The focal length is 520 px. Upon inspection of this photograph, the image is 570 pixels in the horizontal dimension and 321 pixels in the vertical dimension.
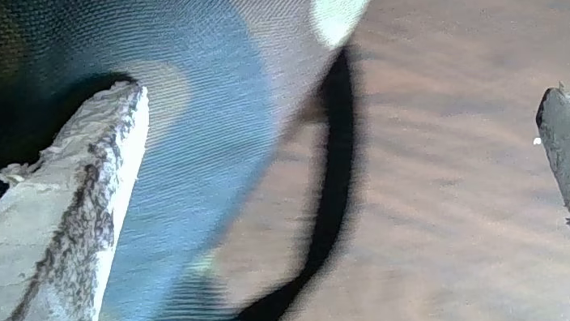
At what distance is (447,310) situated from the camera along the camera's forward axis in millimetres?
288

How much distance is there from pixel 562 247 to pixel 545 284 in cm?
2.2

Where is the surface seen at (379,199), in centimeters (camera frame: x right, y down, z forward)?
(5.1, 2.1, 28.3)

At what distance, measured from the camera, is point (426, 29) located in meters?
0.262

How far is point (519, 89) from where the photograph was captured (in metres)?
0.260

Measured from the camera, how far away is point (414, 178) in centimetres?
27.8

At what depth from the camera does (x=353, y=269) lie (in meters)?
0.292

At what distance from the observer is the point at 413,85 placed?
0.268 metres

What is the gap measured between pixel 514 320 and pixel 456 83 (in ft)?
0.433

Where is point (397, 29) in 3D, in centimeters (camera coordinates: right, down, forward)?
(5.7, -6.7, 26.4)

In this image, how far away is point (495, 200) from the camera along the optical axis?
0.272 metres

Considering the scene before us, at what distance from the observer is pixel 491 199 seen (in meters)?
0.273

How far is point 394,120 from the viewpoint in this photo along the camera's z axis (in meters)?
0.274

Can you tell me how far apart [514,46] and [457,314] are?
146 millimetres

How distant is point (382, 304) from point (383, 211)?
0.175 feet

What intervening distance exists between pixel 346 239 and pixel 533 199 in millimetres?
100

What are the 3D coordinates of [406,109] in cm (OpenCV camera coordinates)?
(6.4, -2.6, 27.1)

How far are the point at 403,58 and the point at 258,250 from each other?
0.436ft
